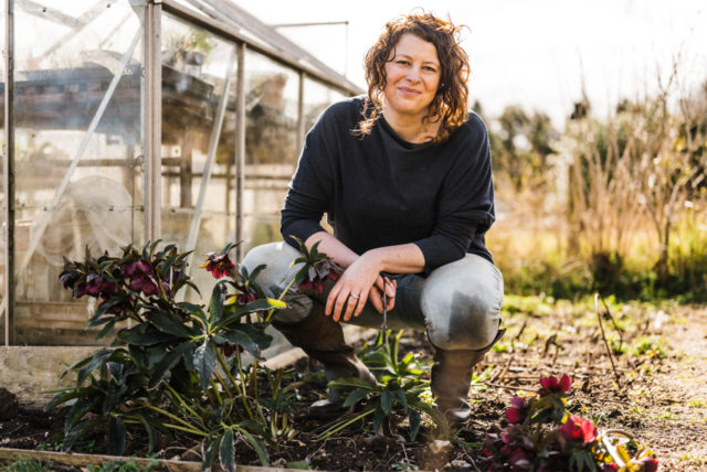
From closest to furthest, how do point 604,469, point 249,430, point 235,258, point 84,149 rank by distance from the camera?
1. point 604,469
2. point 249,430
3. point 84,149
4. point 235,258

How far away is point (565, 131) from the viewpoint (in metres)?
6.62

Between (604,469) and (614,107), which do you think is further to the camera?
(614,107)

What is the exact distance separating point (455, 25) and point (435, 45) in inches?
4.7

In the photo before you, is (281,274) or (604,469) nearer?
(604,469)

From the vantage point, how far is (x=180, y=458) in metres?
1.66

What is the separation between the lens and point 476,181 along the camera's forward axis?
2080mm

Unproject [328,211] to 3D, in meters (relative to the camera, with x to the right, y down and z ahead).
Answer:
(-0.09, -0.09, 2.32)

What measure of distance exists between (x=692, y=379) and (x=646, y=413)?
1.81 feet

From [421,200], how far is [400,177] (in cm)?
11

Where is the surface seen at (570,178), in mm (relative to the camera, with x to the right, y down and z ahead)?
(2160, -577, 6555)

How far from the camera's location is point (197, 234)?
2.92m

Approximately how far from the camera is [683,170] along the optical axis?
17.0 ft

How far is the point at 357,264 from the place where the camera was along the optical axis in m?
1.87

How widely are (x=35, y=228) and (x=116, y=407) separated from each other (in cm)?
121

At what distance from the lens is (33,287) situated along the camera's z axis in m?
2.64

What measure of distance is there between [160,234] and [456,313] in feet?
4.30

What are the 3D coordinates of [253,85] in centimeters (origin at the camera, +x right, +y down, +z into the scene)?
(-51, -76, 333)

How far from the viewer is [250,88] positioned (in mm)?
3299

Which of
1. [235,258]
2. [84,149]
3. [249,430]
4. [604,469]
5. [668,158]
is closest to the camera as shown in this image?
[604,469]

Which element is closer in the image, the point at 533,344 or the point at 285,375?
the point at 285,375

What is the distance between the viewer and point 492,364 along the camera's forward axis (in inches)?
118

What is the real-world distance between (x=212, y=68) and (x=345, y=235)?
120cm
